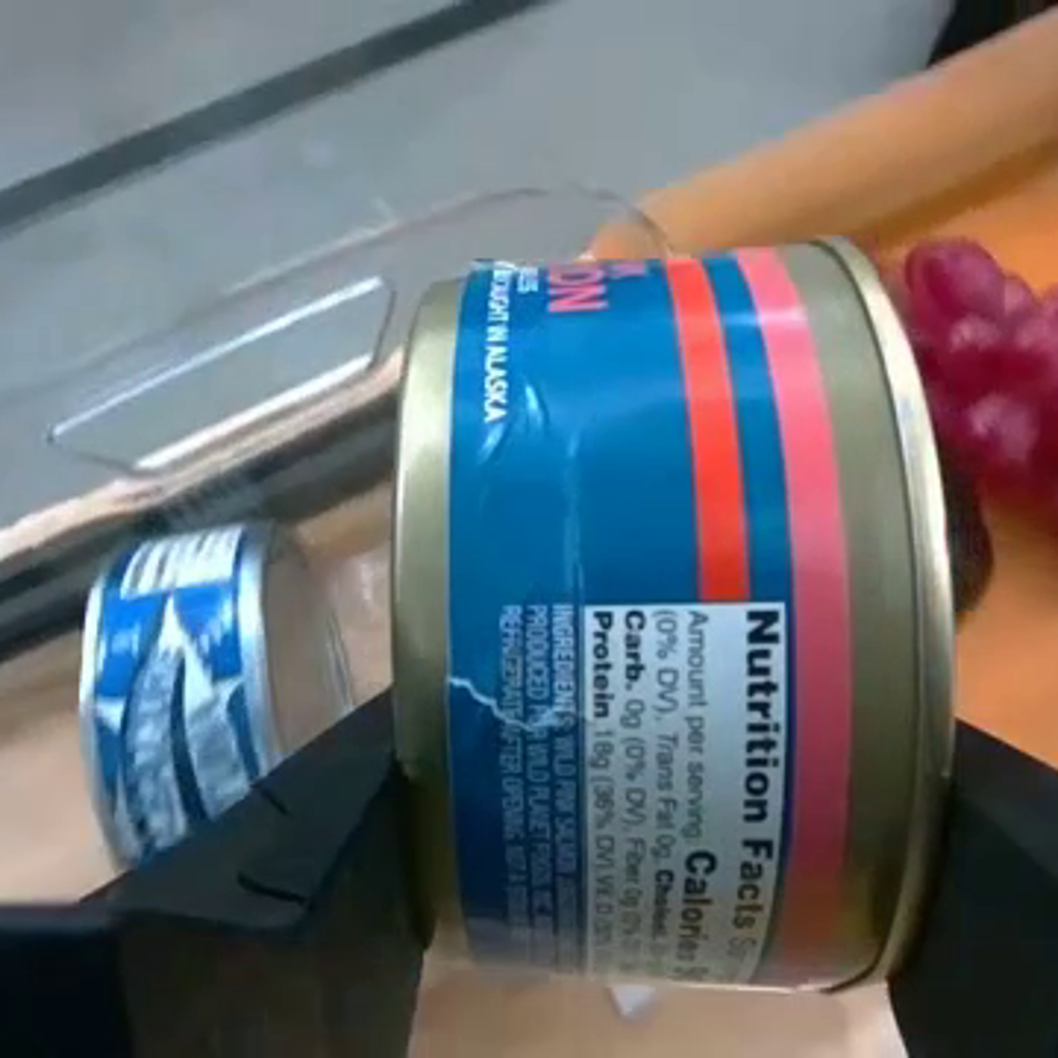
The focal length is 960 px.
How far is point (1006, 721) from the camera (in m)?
0.244
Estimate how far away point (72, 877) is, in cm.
24.4
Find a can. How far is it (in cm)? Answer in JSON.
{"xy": [677, 615], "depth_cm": 7.5}
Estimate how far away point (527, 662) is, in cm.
7.6
